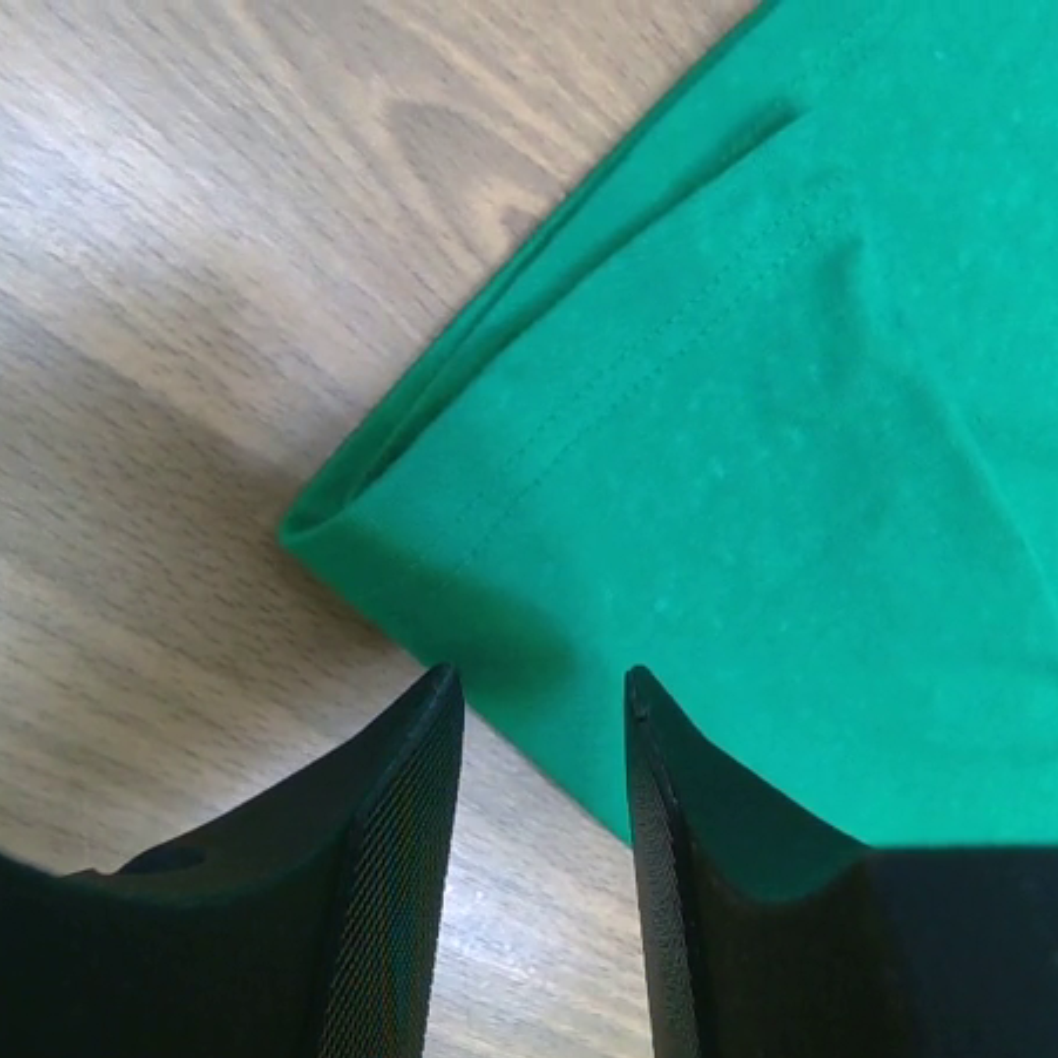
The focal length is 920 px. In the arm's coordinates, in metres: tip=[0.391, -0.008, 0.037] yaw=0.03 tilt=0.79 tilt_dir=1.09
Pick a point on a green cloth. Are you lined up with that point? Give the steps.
Green cloth: at (885, 411)
Spot straight below the gripper: (494, 659)
Gap right in the image: about 0.088 m
Gap up in the image: about 0.042 m
Image right, in the arm's axes = (cos(yaw), sin(yaw)) = (cos(0.03), sin(0.03)) = (1.000, 0.030)
Image up, in the arm's axes = (-sin(yaw), cos(yaw)) = (-0.030, 1.000)
Move = gap right * image right + gap up * image up = 0.088 * (1.000, 0.030) + 0.042 * (-0.030, 1.000) = (0.087, 0.045) m
New position = tip + move = (0.391, -0.008) + (0.087, 0.045) = (0.478, 0.037) m
Length of the move = sqrt(0.087^2 + 0.045^2) = 0.098 m
Lined up (within 0.02 m)? 0.098 >= 0.02, so no
